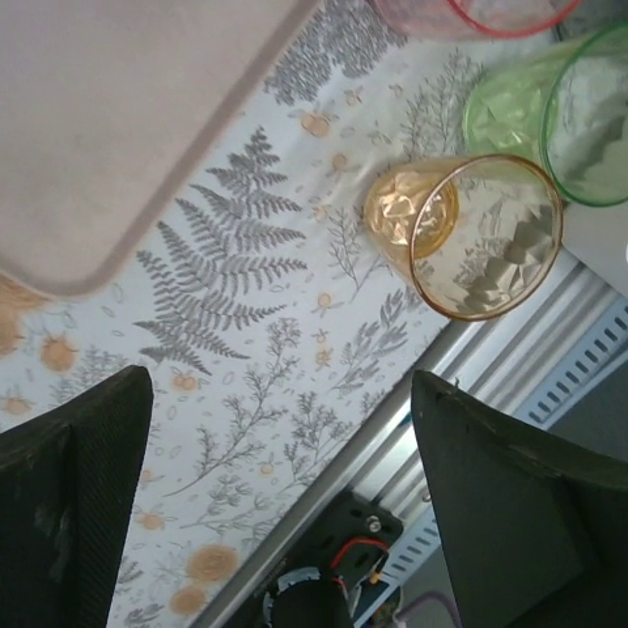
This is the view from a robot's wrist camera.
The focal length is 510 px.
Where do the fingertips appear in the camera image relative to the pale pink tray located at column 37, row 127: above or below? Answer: Below.
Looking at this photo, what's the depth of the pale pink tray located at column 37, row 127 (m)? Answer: Around 0.269 m.
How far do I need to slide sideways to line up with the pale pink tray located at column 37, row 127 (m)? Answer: Left 0.129 m.
